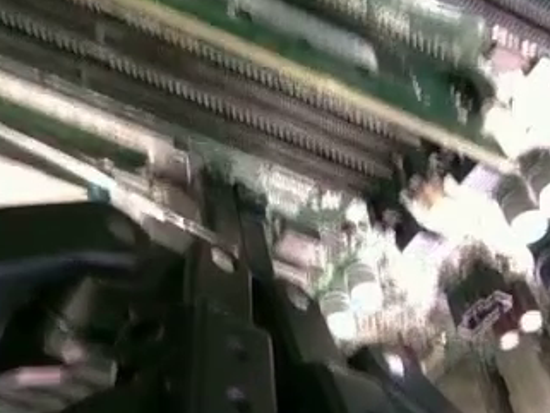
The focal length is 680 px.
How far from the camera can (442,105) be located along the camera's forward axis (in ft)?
0.42

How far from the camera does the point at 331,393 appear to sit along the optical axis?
93 mm

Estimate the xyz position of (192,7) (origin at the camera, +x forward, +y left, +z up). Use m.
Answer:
(0.108, 0.013, 0.031)

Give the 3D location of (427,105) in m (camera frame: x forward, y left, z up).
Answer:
(0.125, -0.026, 0.017)

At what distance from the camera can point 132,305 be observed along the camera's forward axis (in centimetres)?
10.8

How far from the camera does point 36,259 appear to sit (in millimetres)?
91

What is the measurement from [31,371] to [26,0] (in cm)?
7.4

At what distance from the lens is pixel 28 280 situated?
0.298 ft

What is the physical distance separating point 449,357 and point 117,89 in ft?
0.41

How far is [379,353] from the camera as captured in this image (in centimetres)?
12.0

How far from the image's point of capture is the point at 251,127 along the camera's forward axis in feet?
0.50

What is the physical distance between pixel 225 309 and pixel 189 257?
19 mm

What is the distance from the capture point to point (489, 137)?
130 millimetres

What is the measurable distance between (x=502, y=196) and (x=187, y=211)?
0.245 feet

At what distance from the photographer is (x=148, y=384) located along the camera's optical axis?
0.281 feet

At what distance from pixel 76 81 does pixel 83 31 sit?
12 millimetres

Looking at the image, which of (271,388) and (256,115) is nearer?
(271,388)

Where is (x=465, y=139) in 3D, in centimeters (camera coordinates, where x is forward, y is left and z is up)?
(12.3, -3.2, 1.1)

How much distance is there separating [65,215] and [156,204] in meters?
0.05

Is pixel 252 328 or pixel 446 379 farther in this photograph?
pixel 446 379

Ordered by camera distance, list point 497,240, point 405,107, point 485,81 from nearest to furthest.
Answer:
1. point 405,107
2. point 485,81
3. point 497,240

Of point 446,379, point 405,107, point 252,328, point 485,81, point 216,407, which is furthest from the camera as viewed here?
point 446,379

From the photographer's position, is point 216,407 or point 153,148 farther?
point 153,148
